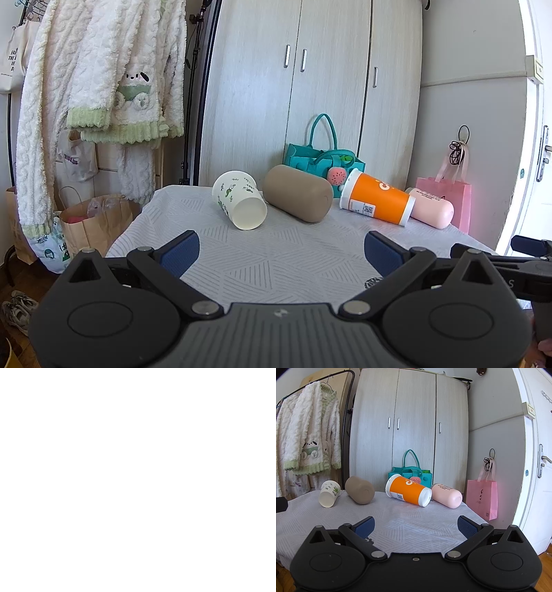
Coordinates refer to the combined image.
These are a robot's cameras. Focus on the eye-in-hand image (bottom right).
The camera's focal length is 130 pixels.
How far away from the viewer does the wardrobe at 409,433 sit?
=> 95.1 cm or so.
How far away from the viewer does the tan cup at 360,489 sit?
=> 34.1 cm or so.
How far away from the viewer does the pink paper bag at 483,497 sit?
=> 80.2 cm or so.
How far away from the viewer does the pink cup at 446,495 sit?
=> 37.6 cm or so.
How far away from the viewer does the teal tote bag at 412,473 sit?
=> 83.7 cm or so.
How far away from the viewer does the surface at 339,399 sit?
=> 80.6 cm or so.
